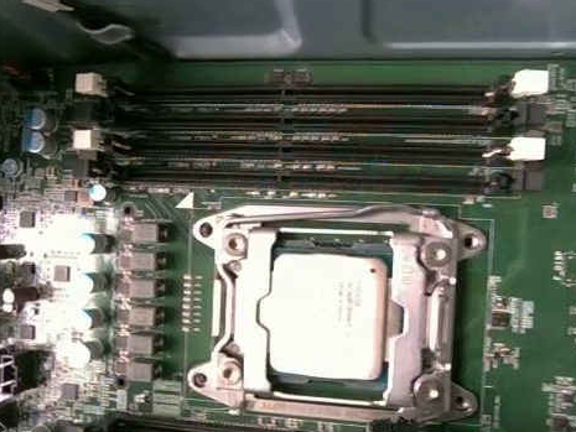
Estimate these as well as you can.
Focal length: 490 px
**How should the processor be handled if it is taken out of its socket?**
Hold it by its edges and avoid touching the contacts underneath.

**How far is it from the spot at (544, 108) over to the spot at (553, 244)? (in inches) Tell me briefly.**
1.8 in or so.

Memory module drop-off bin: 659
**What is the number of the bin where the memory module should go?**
The memory module should go in bin 659.

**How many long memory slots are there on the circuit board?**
There are four long memory slots.

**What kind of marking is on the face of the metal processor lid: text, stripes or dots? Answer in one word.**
Text

**What's the depth of the spot at (553, 244) in this frame? (in inches) Tell me briefly.**
It's 6.4 in away.

**From the spot at (62, 306), how far is the silvery cpu cover near (238, 313)? (in inches) Tell me briefly.**
2.9 in

